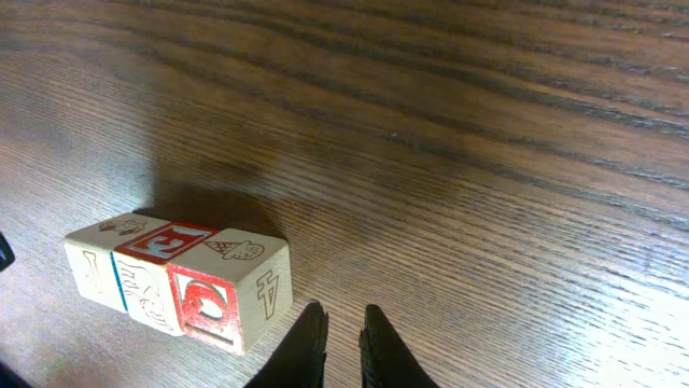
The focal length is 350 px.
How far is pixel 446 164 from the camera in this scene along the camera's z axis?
9.9cm

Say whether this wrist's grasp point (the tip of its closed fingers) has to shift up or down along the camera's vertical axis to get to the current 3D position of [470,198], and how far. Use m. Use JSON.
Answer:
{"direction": "up", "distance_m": 0.033}

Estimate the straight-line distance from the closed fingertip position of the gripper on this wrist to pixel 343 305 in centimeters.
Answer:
3.6

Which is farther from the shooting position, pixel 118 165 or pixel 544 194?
pixel 118 165

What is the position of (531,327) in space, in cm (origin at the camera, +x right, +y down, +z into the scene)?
(5.6, 4.0, 10.2)

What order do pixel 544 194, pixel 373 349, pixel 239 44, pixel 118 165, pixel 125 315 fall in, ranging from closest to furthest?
pixel 373 349, pixel 544 194, pixel 239 44, pixel 118 165, pixel 125 315

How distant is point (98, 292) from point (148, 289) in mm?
35

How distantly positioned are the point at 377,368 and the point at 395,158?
0.059 meters

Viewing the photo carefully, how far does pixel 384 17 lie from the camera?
0.094 m

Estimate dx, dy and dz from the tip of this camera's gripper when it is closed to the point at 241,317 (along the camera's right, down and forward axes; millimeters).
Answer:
(-32, 5, 16)

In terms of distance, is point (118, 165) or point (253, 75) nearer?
point (253, 75)

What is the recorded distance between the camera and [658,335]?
89mm

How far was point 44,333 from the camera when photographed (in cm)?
26.6

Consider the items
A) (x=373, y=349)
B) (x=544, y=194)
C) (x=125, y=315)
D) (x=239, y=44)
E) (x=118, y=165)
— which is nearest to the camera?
(x=373, y=349)

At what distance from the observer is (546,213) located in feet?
0.299

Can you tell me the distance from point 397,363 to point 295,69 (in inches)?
3.44

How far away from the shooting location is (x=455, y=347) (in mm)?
115

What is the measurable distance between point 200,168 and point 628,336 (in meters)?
0.149

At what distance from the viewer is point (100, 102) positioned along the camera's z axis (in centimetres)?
15.5

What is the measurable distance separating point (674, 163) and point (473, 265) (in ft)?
0.172

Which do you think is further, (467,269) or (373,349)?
(467,269)

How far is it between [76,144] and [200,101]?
9.1cm

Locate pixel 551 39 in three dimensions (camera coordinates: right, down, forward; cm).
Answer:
(4.9, -3.5, 8.0)

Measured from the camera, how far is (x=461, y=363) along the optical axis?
0.116 m

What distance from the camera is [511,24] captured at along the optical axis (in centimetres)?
8.2

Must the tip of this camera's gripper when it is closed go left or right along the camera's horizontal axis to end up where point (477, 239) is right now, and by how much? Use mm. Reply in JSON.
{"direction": "right", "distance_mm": 40}

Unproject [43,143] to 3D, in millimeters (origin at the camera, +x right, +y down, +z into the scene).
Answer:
(-159, -26, 185)
